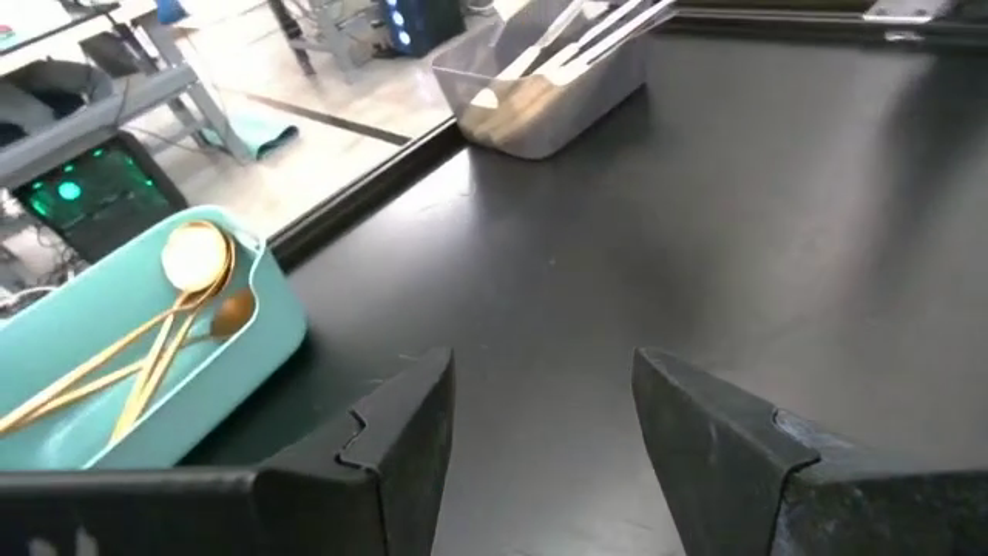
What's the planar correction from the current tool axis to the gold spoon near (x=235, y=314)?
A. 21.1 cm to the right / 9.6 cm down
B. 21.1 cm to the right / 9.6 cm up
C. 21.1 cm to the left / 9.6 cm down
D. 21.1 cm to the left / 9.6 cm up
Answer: C.
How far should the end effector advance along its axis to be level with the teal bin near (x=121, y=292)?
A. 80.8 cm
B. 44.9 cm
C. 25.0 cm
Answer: C.
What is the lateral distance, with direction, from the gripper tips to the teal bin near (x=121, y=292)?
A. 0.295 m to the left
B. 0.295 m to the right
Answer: A.
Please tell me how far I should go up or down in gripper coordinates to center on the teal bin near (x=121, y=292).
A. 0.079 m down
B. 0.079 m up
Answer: A.
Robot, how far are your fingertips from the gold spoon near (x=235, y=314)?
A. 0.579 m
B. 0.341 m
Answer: B.
